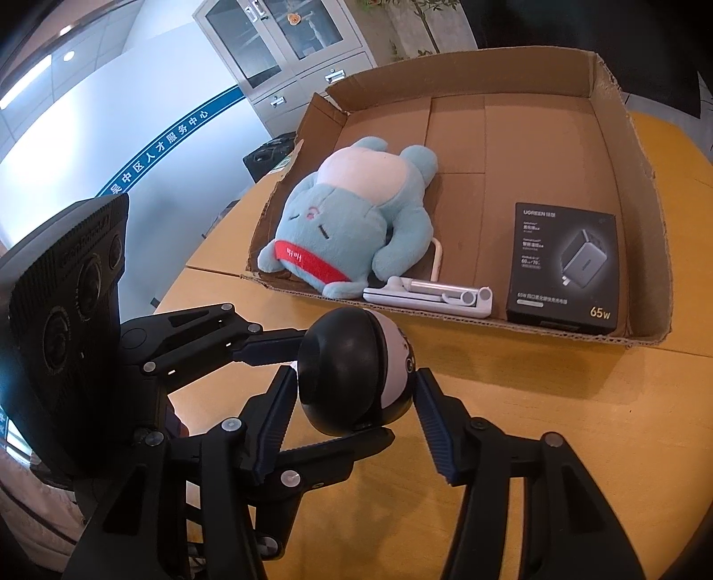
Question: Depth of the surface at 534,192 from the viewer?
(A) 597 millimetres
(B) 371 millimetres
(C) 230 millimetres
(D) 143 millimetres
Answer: (C) 230 millimetres

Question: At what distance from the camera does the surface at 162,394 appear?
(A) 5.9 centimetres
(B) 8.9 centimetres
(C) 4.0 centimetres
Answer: (B) 8.9 centimetres

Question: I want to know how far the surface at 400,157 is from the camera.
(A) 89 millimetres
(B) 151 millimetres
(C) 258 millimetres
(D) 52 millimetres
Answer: (C) 258 millimetres

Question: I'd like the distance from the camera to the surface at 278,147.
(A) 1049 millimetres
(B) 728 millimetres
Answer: (A) 1049 millimetres

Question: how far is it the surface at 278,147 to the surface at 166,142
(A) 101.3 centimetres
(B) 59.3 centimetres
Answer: (B) 59.3 centimetres

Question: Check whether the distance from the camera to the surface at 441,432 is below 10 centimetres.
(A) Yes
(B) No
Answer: (A) Yes

